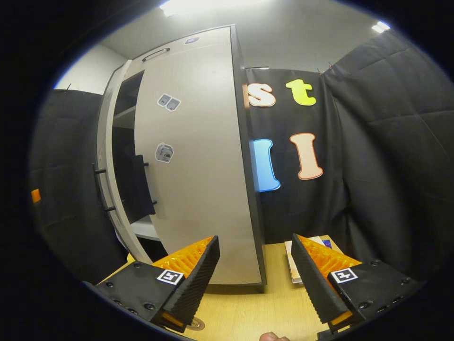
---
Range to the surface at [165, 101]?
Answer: 28.2 cm
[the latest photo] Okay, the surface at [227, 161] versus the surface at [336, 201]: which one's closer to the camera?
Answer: the surface at [227, 161]
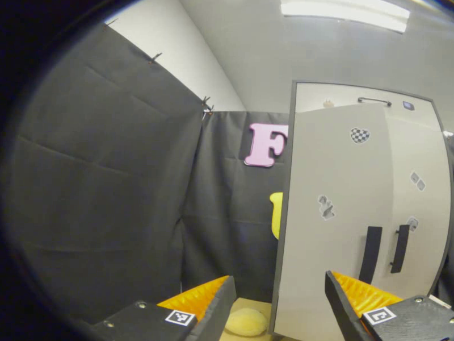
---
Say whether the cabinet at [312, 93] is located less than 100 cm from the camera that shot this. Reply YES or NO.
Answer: YES
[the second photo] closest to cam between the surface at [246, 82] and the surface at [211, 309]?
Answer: the surface at [211, 309]
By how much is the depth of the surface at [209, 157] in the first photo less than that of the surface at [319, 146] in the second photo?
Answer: 15.5 cm
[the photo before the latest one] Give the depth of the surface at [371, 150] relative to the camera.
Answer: 50.2 cm
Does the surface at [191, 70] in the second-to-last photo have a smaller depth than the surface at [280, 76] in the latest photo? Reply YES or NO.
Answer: YES
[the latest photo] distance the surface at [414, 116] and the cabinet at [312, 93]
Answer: 38.6 cm
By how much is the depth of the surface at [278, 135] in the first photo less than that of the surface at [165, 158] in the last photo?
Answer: 24.7 cm
